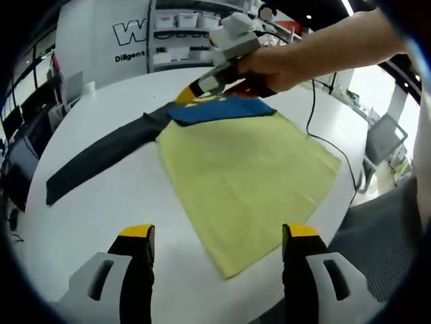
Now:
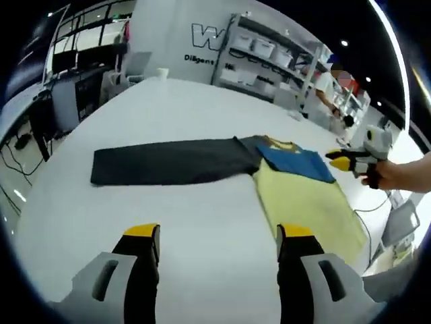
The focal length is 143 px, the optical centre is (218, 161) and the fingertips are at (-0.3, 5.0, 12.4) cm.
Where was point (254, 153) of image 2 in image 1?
[163, 119]
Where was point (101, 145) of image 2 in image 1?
[50, 174]
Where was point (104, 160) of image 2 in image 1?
[52, 183]
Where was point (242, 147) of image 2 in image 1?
[151, 119]
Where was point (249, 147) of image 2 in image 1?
[158, 116]
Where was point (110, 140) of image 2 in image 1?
[55, 167]
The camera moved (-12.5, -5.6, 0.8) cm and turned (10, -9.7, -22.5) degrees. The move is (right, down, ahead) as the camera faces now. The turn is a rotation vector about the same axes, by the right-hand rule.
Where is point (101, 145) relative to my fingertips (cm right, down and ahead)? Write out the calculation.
Same point in image 1: (50, 174)
Lens distortion: too large to triangulate
Depth by eye ≈ 21.7 cm
Right of the camera ≈ -23.6 cm
Down from the camera ≈ -3.3 cm
From the fingertips = (right, down, depth) - fingertips = (-23.6, -3.3, 21.7) - (-0.3, 5.0, 12.4) = (-23.3, -8.3, 9.3) cm
Would closing now pinch that exact spot? no
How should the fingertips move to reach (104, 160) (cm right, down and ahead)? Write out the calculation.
Same point in image 1: (52, 183)
Lens distortion: too large to triangulate
Depth by eye ≈ 19.3 cm
Right of the camera ≈ -19.9 cm
Down from the camera ≈ -0.3 cm
From the fingertips = (right, down, depth) - fingertips = (-19.9, -0.3, 19.3) - (-0.3, 5.0, 12.4) = (-19.6, -5.3, 6.9) cm
Would closing now pinch that exact spot? no
